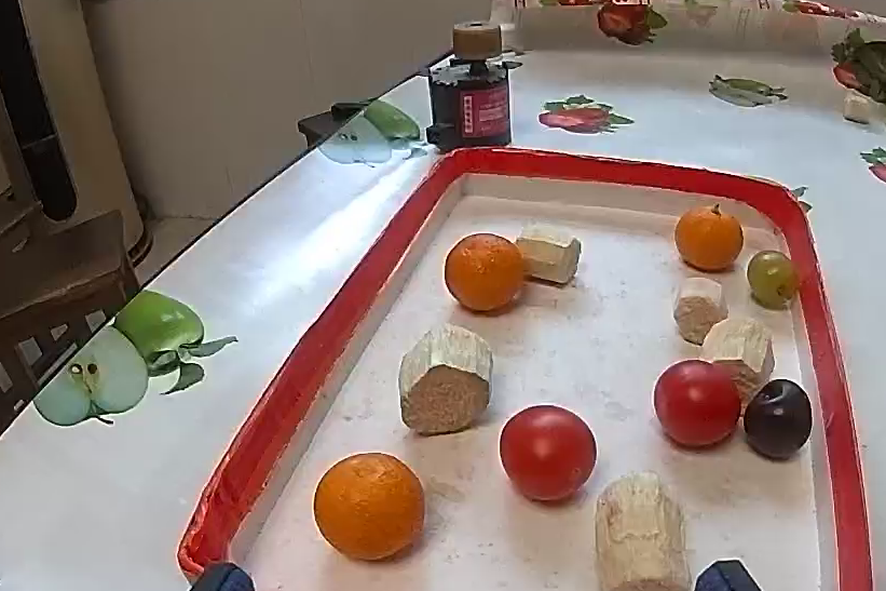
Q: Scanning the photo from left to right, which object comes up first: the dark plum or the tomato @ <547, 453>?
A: the tomato
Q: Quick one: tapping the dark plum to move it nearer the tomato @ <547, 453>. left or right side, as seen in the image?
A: right
